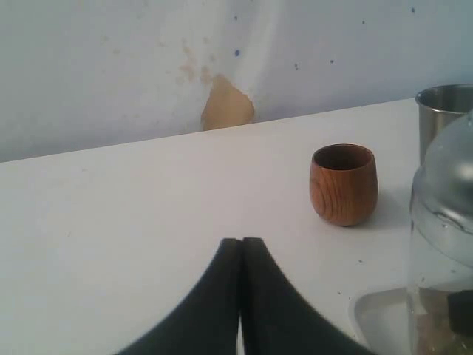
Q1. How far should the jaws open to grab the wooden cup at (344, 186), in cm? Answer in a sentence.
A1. The real-world width of the wooden cup at (344, 186) is close to 7.2 centimeters.

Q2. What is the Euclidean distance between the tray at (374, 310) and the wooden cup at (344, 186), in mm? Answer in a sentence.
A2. A string stretched from the tray at (374, 310) to the wooden cup at (344, 186) would measure 121 millimeters.

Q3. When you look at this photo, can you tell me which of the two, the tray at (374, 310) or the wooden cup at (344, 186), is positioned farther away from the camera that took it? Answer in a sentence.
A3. Checking the tray at (374, 310) against the wooden cup at (344, 186), the farther from the camera turns out to be the wooden cup.

